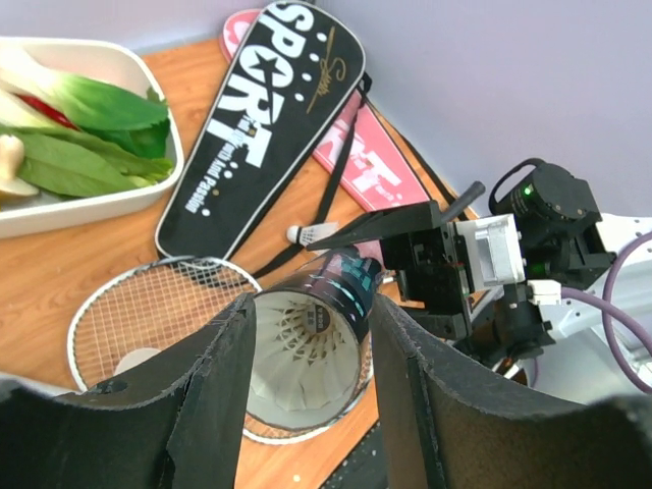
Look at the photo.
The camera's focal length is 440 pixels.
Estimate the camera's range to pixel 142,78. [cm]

64.3

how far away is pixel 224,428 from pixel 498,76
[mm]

861

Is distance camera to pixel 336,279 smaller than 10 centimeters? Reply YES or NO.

NO

